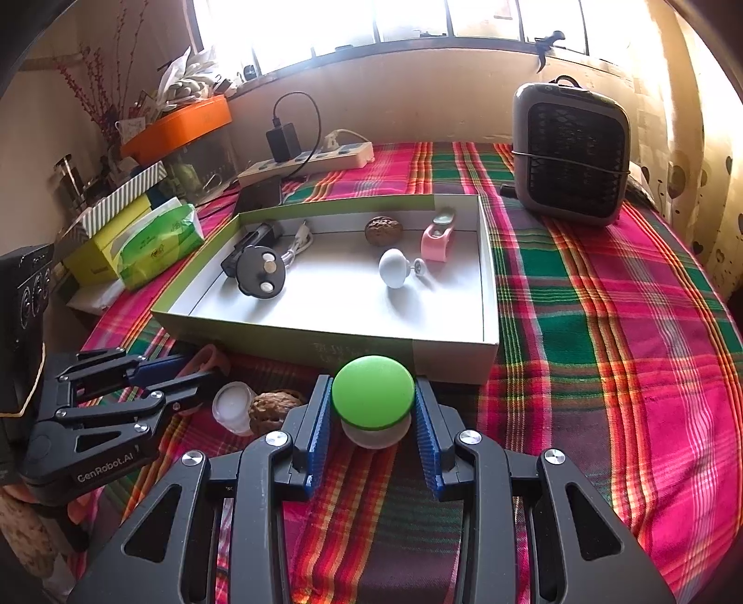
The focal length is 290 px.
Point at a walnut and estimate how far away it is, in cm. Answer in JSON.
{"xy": [383, 231], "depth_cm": 21.3}
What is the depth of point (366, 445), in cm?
11.1
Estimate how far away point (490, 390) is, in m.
0.133
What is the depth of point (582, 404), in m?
0.113
